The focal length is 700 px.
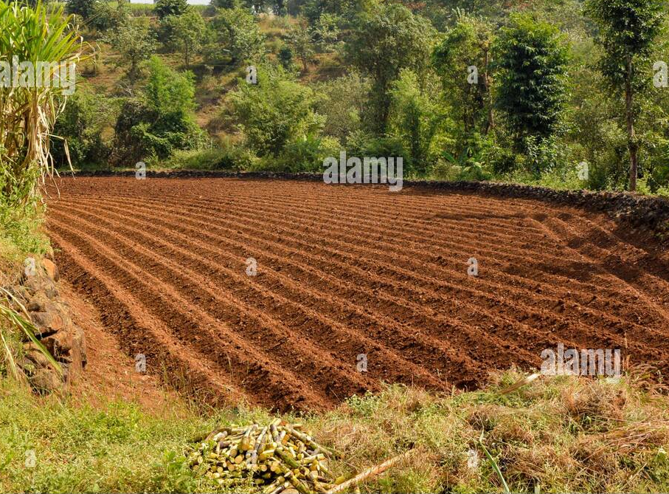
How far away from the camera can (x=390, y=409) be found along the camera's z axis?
4562mm

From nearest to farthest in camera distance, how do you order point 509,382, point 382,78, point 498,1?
point 509,382
point 382,78
point 498,1

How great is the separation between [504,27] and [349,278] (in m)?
13.9

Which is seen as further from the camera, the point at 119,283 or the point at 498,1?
the point at 498,1

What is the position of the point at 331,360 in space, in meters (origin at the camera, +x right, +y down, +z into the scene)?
(-0.02, 1.03, 6.41)

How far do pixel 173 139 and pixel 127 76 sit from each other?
1532 centimetres

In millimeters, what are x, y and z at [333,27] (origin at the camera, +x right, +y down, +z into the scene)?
(-121, -17215, 53879)

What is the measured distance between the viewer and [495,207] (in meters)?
14.4

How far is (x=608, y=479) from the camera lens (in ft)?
12.1

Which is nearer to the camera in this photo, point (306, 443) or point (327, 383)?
point (306, 443)

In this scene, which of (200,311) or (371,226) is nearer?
(200,311)

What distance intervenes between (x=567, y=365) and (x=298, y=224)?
8.32 metres

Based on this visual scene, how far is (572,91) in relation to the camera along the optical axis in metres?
20.8

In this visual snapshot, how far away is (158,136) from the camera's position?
28.4 meters

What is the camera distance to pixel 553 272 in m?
8.86

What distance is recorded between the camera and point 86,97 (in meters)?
29.6

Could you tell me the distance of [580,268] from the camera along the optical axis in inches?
352

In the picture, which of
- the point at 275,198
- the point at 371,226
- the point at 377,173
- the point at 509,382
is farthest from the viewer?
the point at 377,173

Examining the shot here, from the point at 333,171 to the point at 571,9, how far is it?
16.4m

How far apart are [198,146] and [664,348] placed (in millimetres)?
25096

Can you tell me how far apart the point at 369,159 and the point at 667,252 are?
51.0 feet

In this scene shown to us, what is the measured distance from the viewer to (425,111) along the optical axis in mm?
23643
